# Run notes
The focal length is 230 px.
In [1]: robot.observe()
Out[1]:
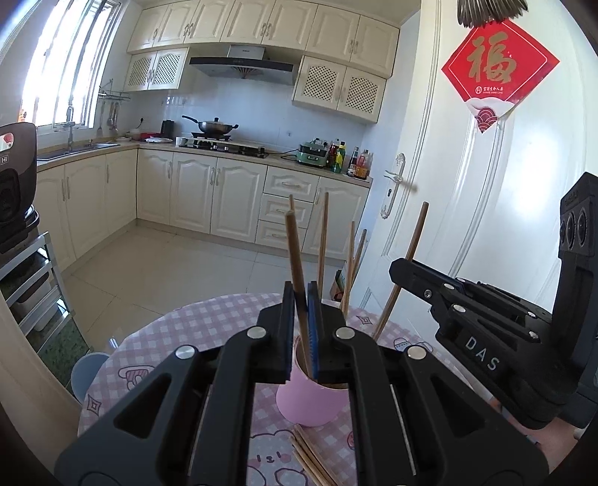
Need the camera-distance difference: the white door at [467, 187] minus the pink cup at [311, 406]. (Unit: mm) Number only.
288
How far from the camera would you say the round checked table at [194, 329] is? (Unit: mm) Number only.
294
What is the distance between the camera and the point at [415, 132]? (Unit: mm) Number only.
677
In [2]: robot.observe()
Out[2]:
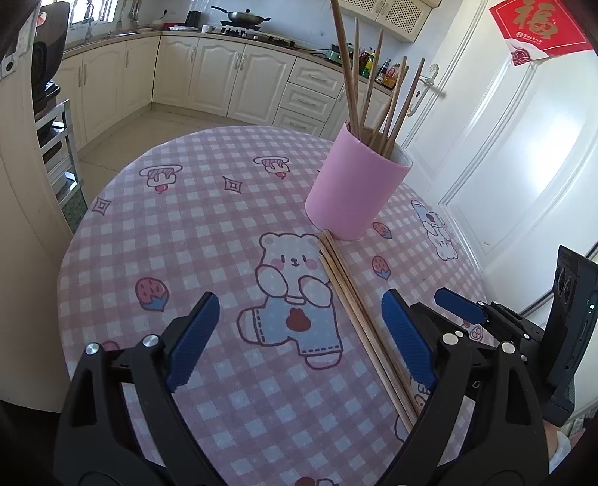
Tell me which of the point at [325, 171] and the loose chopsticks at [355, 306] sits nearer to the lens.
loose chopsticks at [355, 306]
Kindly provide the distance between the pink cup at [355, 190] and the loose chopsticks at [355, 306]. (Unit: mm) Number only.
107
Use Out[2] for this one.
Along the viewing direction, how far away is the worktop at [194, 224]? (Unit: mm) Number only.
202
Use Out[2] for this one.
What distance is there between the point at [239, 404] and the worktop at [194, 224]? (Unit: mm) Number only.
159
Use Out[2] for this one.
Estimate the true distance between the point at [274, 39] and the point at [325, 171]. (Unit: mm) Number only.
1868
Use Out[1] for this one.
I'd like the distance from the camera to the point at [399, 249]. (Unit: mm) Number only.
736
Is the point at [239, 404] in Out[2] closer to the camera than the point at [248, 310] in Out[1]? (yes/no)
Yes.
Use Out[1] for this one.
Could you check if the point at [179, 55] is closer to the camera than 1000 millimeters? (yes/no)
No.
